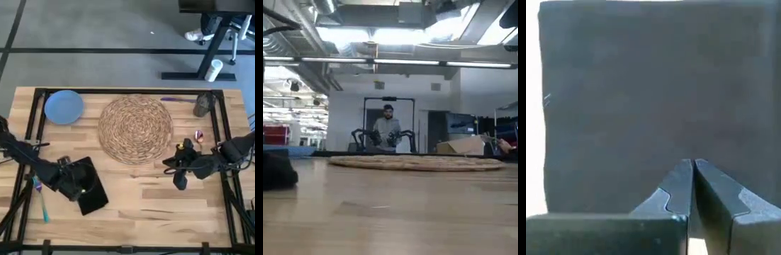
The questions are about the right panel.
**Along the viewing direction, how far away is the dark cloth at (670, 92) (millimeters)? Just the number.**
107

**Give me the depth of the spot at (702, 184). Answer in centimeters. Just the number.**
7.9

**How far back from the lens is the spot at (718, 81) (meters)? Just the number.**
0.105

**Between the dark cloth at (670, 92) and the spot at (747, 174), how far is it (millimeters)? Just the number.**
52

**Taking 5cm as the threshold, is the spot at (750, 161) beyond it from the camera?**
yes

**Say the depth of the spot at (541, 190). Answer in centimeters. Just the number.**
13.1

